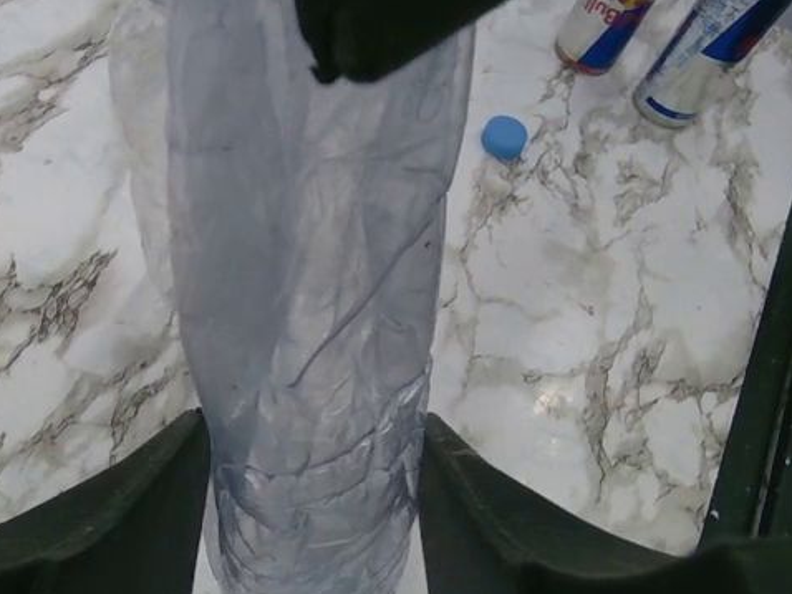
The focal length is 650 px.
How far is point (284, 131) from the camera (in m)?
0.087
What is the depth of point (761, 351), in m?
0.434
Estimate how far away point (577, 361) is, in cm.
40.4
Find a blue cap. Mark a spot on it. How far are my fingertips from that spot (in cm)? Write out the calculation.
Where the fingertips would meet: at (311, 427), depth: about 14.9 cm
Blue cap: at (506, 138), depth: about 46.7 cm
Forward = object depth - fingertip depth = 46.7 - 14.9 = 31.8 cm
Right of the fingertips: about 12.7 cm
Down from the fingertips: about -16.8 cm
Straight-line distance = sqrt(forward^2 + right^2 + down^2) = sqrt(31.8^2 + 12.7^2 + (-16.8)^2) = 38.1 cm
